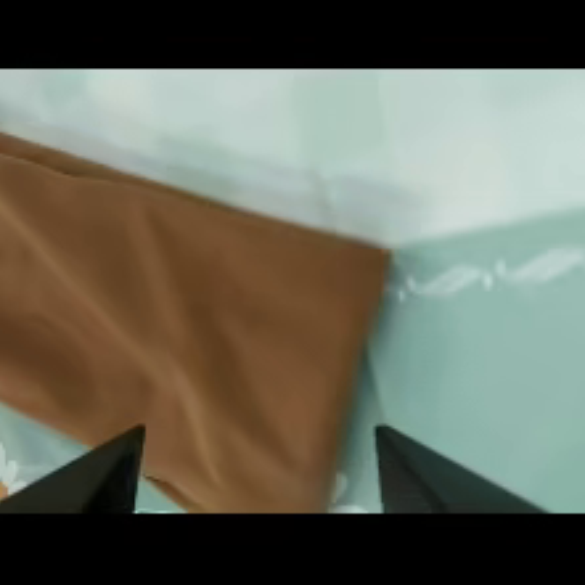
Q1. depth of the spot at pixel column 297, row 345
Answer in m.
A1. I'd estimate 0.279 metres.

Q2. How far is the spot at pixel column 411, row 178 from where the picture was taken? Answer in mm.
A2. It's about 244 millimetres away.

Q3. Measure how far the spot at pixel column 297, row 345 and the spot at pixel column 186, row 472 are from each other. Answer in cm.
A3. Best guess: 10.8 centimetres.

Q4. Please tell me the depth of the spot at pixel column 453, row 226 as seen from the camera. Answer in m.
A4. Depth: 0.238 metres.

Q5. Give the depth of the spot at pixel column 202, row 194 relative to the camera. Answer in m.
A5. Looks like 0.304 metres.

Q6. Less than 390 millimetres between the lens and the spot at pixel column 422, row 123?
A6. Yes.

